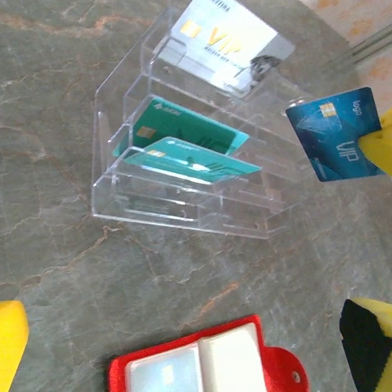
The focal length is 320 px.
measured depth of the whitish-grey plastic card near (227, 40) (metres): 0.21
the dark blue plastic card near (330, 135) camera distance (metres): 0.24
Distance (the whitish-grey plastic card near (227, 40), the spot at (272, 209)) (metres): 0.18
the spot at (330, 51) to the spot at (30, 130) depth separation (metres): 0.47
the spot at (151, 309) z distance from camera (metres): 0.23
